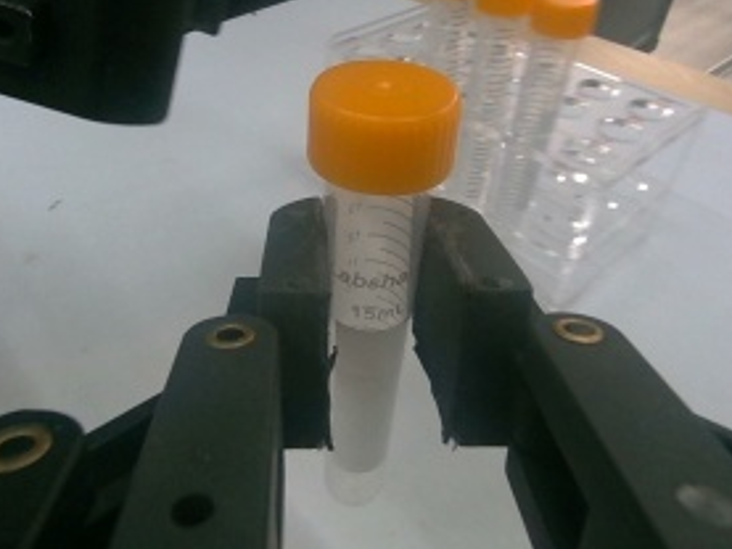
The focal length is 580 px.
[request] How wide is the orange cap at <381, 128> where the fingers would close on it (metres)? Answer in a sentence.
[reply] The width of the orange cap at <381, 128> is 0.018 metres.
